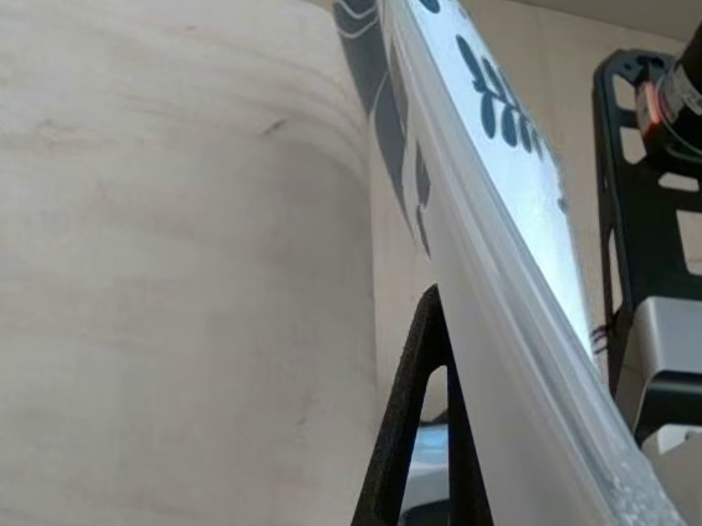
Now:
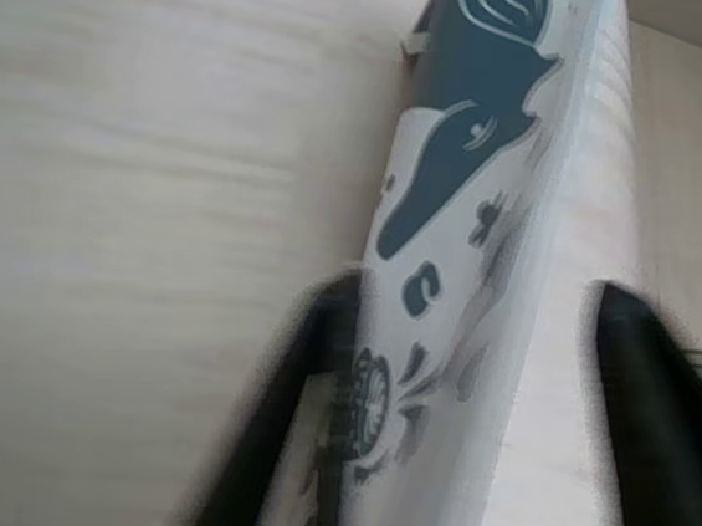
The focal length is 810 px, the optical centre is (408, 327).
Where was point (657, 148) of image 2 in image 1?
[560, 126]
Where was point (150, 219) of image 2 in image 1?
out of view
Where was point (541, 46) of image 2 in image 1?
moved
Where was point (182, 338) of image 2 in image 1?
out of view
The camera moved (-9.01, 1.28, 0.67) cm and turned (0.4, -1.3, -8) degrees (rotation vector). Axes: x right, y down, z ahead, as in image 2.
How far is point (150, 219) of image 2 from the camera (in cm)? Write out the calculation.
Match in image 1: out of view, so can't triangulate
Depth ~ 21.5 cm
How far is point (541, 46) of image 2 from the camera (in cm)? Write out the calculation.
Match in image 1: it moved, so can't triangulate
Depth ~ 17.7 cm
